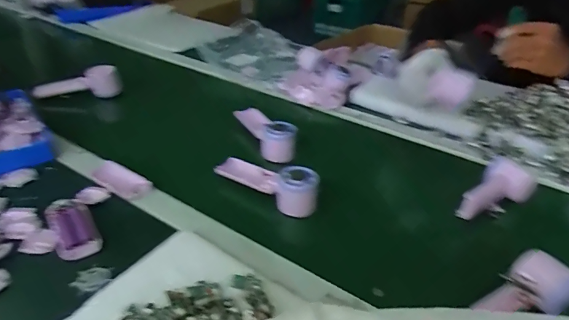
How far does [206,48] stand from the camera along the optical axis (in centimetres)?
110.4

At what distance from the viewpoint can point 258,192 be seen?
591 millimetres

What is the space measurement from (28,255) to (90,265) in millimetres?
78

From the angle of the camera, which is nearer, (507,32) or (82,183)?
(82,183)

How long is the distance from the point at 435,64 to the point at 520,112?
19.7 cm

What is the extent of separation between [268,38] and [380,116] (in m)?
0.498

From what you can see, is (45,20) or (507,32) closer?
(507,32)

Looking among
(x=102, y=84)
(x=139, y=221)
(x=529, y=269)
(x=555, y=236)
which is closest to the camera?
(x=529, y=269)

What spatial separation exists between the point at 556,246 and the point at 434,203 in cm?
21.3

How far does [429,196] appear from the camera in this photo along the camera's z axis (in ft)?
2.476

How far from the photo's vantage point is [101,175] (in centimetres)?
58.0

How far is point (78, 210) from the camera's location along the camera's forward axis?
0.533 metres

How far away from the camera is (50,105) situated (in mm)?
791

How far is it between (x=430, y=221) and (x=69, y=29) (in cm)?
114.8

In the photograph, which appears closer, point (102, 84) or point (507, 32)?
point (507, 32)

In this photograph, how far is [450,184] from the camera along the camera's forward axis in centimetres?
74.1

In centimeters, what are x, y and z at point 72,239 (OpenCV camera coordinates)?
(-26.7, 9.9, 49.1)

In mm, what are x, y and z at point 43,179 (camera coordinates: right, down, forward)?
(-370, 30, 601)

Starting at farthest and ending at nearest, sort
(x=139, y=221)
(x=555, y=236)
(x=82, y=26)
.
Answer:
(x=82, y=26)
(x=555, y=236)
(x=139, y=221)

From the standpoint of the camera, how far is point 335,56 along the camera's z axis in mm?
1018

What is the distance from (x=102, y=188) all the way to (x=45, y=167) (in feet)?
0.378

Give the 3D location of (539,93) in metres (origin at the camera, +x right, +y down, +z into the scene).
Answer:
(0.472, -0.123, 0.724)

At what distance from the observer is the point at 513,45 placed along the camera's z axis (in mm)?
737
